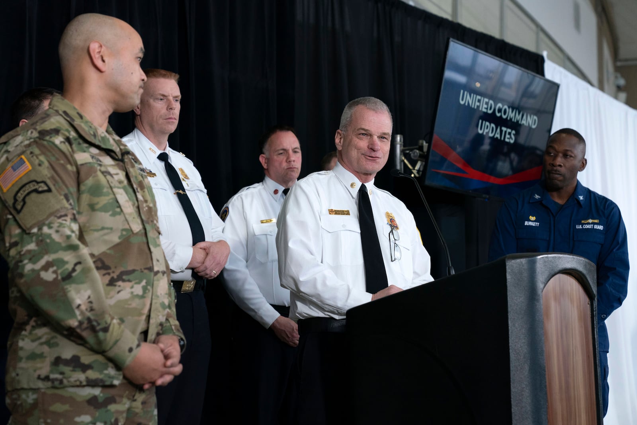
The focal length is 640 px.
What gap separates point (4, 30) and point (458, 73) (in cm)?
273

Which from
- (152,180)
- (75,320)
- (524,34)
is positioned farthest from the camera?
(524,34)

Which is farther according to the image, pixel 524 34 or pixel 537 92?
pixel 524 34

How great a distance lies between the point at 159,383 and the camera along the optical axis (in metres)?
1.41

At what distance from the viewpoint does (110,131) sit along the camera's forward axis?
1.62 meters

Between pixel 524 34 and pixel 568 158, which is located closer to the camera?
pixel 568 158

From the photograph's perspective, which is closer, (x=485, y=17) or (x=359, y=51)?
(x=359, y=51)

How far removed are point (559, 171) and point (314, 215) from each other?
1819 millimetres

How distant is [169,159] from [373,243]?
0.99 meters

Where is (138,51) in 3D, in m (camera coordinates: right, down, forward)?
(-0.45, -0.40, 1.60)

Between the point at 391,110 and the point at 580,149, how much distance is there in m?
1.57

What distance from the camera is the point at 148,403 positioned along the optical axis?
147 centimetres

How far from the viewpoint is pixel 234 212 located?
3.21 m

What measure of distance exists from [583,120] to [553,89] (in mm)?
1194

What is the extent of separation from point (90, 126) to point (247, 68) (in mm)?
2433

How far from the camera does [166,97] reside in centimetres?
267

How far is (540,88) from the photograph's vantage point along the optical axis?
502 centimetres

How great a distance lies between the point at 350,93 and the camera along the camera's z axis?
14.8ft

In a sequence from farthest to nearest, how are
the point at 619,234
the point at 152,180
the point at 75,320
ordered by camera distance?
the point at 619,234
the point at 152,180
the point at 75,320

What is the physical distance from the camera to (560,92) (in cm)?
596

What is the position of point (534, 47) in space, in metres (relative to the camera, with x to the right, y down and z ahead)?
(2.39, -1.82, 7.11)

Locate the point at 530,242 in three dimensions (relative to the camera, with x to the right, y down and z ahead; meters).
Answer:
(1.13, 0.16, 3.41)

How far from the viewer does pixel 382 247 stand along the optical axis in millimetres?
2279
